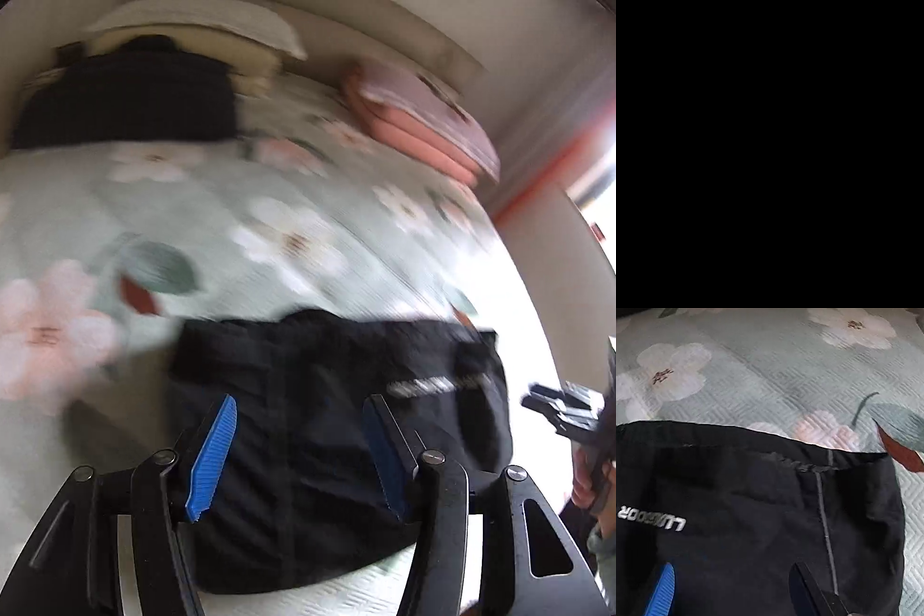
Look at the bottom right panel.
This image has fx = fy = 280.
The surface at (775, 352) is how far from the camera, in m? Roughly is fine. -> 0.52 m.
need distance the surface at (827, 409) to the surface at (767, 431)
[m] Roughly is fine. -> 0.10 m.
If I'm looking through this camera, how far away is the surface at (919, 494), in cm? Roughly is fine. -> 35 cm.
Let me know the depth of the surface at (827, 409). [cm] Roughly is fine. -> 43 cm.
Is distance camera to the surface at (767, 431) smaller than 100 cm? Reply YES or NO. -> YES.
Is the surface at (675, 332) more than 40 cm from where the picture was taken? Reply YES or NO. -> YES.
